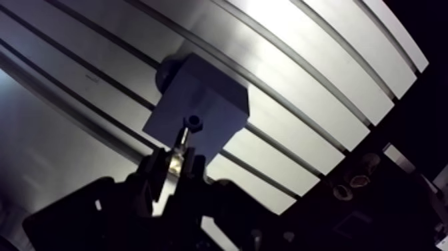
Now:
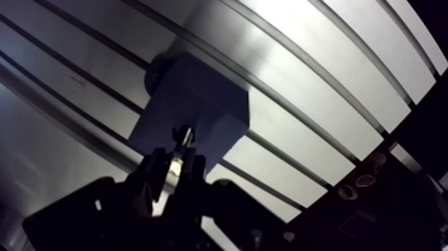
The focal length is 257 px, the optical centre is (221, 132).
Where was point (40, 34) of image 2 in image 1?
[56, 35]
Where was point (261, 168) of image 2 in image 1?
[258, 158]
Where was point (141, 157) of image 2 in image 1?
[151, 150]
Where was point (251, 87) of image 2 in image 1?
[249, 84]
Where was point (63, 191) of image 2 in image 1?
[72, 184]
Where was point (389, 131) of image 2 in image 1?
[375, 124]
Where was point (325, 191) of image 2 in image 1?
[318, 180]
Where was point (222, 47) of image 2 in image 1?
[224, 49]
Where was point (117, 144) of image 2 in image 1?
[128, 138]
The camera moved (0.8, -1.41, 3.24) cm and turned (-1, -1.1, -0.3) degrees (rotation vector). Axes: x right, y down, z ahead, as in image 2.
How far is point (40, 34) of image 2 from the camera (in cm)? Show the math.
Match in image 1: (56, 35)
Lens distortion: too large to triangulate
Depth by eye: about 23.1 cm
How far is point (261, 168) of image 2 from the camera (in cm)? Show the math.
Match in image 1: (258, 158)
Lens distortion: small
With the camera's turn undone = (258, 158) rotated by (1, 1.1, 0.3) degrees = (263, 154)
Shift in y = 154 - 168 = -14 px
Pixels from centre = 154 - 132 = 22 px
Depth = (focal length * move down - pixels from centre * move ahead) / shift = (257 * (-1.41) - 22 * 3.24) / (-14) = (-362.37 - 71.28) / (-14) = -433.65 / (-14) = 31.0 cm
